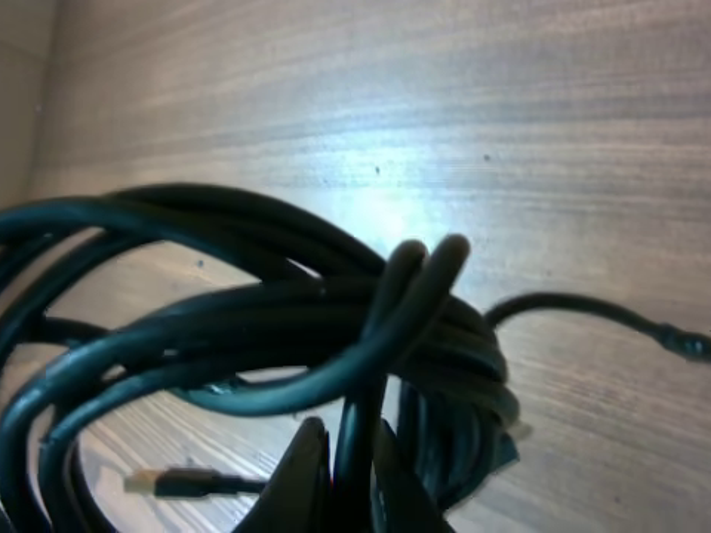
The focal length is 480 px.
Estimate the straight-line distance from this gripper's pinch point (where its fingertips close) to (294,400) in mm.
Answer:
32

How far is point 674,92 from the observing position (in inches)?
9.71

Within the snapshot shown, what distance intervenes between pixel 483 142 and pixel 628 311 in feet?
0.429

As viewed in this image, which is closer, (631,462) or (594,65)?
(631,462)

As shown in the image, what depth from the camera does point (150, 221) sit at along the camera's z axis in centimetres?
7.9

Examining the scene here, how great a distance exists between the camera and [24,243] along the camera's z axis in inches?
3.17

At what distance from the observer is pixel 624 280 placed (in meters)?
0.253

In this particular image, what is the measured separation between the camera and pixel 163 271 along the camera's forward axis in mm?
500

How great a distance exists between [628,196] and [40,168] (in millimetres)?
776

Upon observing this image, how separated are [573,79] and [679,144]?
0.223 feet

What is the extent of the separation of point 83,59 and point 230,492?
1.979 ft

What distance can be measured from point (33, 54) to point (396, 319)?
86.8 centimetres

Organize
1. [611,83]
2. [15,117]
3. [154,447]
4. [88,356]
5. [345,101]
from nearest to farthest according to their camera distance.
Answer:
[88,356] → [611,83] → [345,101] → [154,447] → [15,117]

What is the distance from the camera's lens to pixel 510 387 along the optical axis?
283mm

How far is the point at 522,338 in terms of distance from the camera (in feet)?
0.925

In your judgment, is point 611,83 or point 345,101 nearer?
point 611,83

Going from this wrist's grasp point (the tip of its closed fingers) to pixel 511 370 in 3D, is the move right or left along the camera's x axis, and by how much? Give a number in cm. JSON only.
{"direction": "right", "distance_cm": 9.3}

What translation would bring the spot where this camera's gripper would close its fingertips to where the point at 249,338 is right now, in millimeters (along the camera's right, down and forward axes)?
(-14, -24, -27)

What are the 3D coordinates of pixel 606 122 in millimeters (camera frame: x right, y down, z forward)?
(138, -80, 265)

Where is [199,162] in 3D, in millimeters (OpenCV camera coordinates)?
(-157, -105, 479)

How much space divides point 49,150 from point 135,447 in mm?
466

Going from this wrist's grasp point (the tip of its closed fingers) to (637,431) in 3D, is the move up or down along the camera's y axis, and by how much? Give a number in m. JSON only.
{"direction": "down", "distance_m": 0.049}

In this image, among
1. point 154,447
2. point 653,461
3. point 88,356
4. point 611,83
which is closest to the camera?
point 88,356

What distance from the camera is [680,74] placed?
24.6 centimetres

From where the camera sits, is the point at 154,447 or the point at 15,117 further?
the point at 15,117

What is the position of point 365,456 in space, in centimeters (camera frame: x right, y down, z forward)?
(0.1, 3.0, 7.5)

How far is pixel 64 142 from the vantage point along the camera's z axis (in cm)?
66.9
